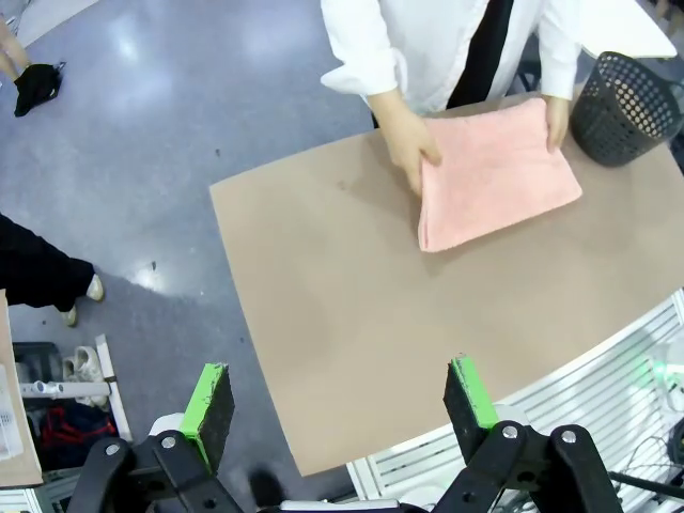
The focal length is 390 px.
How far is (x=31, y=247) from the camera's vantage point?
102.4 cm

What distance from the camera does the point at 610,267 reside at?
709 millimetres

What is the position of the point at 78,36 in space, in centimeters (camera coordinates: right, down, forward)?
(-202.7, -174.8, 213.1)

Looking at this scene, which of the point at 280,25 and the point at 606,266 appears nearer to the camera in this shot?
the point at 606,266

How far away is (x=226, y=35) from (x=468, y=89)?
1851 millimetres

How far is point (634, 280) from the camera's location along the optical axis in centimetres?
70.0

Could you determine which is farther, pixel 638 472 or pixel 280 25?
pixel 280 25

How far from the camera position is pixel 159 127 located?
1.837m

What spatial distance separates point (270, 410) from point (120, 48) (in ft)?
8.021

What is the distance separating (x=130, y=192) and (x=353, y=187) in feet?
4.851

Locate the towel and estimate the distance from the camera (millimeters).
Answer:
(497, 171), 728 millimeters

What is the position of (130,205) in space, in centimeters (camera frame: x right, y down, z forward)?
(-104.3, -28.4, 172.4)

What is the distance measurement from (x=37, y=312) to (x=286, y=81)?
5.962ft

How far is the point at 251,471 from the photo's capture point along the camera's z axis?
1417 mm

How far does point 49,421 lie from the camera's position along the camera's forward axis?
4.254 ft

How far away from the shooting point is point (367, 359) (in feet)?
2.213

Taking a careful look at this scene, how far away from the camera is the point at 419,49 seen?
2.126ft

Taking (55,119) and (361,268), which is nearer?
(361,268)

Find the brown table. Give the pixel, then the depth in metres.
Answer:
(320,322), 0.692 metres
